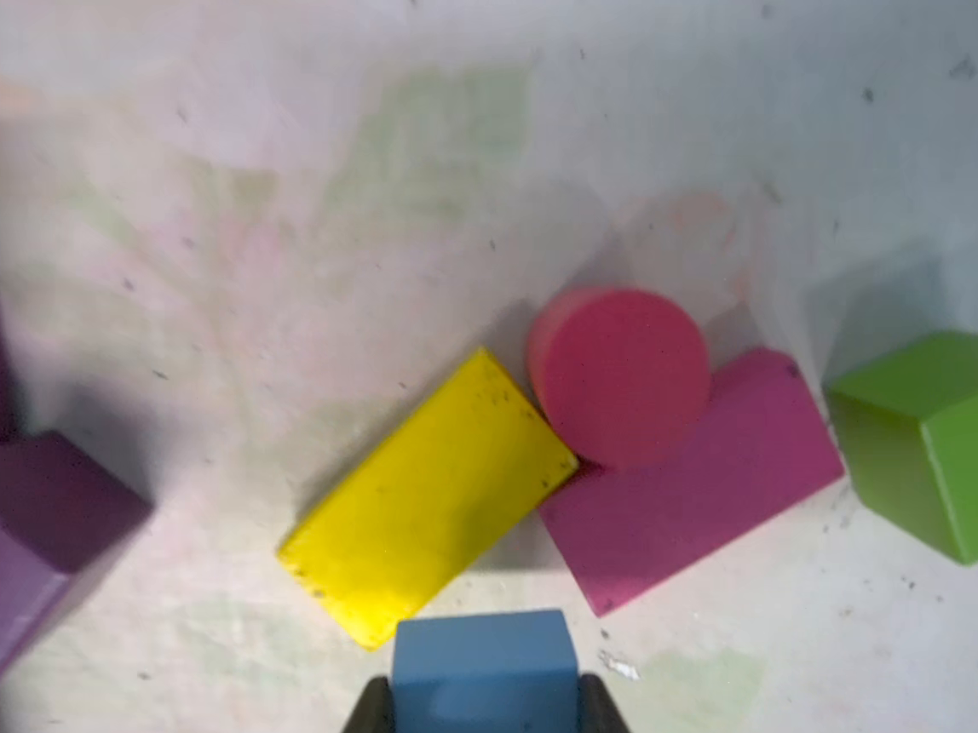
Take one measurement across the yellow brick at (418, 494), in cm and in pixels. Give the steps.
Physical span ≈ 3.0 cm
Edges: (376, 448), (476, 559)
Apparent span = √((476 - 376)² + (559 - 448)²) = 149 px
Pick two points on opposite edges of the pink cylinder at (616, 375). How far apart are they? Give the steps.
Physical span ≈ 3.1 cm
Edges: (532, 386), (709, 365)
Apparent span = √((709 - 532)² + (386 - 365)²) = 178 px
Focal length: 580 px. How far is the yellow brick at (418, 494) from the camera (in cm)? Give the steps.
Depth = focal length × physical span / apparent span = 580 × 3.0 / 149 = 11.7 cm
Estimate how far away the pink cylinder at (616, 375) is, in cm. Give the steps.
Depth = focal length × physical span / apparent span = 580 × 3.1 / 178 = 10.1 cm
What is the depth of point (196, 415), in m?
0.130
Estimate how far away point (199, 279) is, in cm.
12.6
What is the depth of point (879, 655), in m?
0.143
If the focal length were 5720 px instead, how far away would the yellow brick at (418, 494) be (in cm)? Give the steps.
Depth = focal length × physical span / apparent span = 5720 × 3.0 / 149 = 115.2 cm
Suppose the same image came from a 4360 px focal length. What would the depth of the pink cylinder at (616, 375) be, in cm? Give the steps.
Depth = focal length × physical span / apparent span = 4360 × 3.1 / 178 = 75.9 cm
